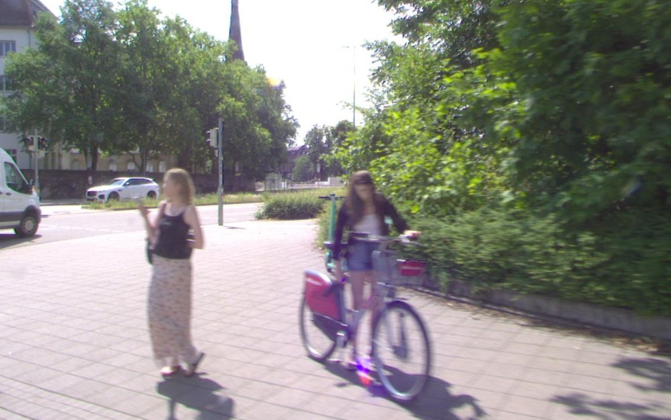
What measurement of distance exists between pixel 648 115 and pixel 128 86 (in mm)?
46615

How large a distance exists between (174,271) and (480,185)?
4.99 metres

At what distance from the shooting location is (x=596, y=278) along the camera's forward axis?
5.73 meters

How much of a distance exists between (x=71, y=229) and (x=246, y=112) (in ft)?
152

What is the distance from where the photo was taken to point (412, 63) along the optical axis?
12059 millimetres

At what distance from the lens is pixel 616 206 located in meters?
6.09

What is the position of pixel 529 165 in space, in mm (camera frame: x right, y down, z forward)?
(2130, -479, 6527)

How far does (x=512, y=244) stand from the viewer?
6.35 metres

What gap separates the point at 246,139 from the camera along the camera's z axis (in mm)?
67537

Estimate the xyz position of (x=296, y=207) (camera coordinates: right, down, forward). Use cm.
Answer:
(-148, -9, 2197)

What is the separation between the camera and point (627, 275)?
5.48m

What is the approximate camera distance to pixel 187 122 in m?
52.1

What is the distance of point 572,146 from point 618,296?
5.88ft

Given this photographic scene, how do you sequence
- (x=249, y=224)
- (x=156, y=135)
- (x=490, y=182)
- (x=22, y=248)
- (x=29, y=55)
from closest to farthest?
1. (x=490, y=182)
2. (x=22, y=248)
3. (x=249, y=224)
4. (x=29, y=55)
5. (x=156, y=135)

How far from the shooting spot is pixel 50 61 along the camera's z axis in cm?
4529

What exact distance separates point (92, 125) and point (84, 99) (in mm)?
3513

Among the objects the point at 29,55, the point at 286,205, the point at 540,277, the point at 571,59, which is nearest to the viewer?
the point at 540,277

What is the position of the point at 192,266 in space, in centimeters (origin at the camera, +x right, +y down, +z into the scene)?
(-117, 44, 475)

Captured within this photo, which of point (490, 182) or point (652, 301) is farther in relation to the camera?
point (490, 182)

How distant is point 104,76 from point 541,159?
44636 mm

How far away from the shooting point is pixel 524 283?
6.27 meters

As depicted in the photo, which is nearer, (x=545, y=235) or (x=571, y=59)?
(x=545, y=235)

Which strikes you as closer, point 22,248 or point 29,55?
point 22,248
